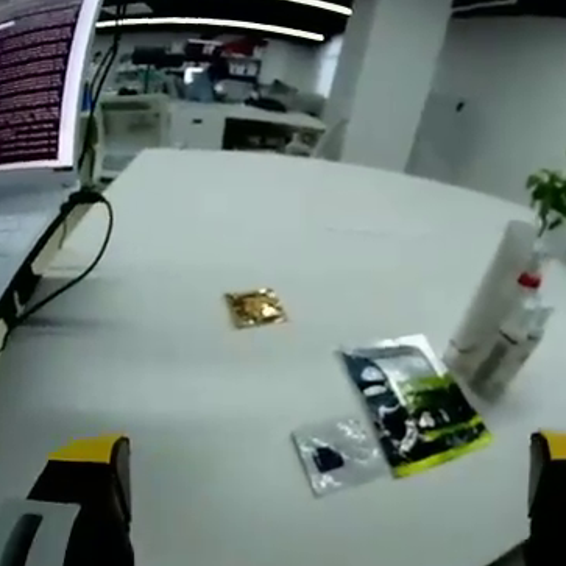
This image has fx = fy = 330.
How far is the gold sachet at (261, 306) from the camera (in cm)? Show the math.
Actual size ≈ 6.3 cm
Opposite edges: (230, 312), (281, 303)
Apparent size = √((281 − 230)² + (312 − 303)²) = 52 px
Depth = focal length × actual size ÷ apparent size = 330 × 6.3 ÷ 52 = 40.0 cm
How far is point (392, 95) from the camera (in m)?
2.637
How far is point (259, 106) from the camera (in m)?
2.799
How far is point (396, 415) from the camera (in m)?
0.293
